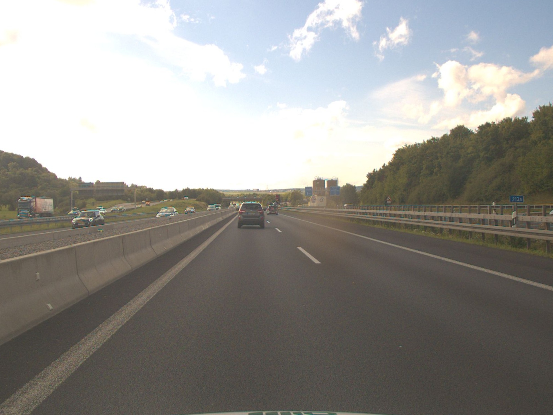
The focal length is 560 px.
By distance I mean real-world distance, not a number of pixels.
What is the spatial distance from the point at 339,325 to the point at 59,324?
12.1ft

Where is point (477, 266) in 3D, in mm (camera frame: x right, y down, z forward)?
(5085, 1432, 14263)

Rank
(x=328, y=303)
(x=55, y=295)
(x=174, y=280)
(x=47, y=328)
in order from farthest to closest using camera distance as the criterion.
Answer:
1. (x=174, y=280)
2. (x=328, y=303)
3. (x=55, y=295)
4. (x=47, y=328)

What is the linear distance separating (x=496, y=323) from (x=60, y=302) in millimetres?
6027

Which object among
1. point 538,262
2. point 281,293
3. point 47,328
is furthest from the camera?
point 538,262

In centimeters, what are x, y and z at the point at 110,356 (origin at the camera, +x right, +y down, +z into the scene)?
(-168, 144, 563)

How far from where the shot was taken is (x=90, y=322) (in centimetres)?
735

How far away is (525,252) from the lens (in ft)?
59.9

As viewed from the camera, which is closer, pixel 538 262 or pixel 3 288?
pixel 3 288

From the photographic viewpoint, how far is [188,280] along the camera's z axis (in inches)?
450

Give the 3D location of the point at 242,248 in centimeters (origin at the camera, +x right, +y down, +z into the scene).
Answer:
(-123, 141, 2031)

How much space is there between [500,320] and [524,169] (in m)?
60.2

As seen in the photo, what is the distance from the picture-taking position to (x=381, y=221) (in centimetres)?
4286

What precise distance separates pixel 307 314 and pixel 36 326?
3609 millimetres

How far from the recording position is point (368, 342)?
20.8ft

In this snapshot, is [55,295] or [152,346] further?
[55,295]

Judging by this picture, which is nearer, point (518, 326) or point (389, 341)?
point (389, 341)

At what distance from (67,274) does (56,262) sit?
47cm

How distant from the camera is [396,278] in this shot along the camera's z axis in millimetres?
12126

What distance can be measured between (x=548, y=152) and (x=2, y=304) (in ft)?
186

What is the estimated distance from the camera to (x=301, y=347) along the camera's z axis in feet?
19.9

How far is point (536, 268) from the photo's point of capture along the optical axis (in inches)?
549

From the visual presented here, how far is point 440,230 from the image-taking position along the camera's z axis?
31058 millimetres
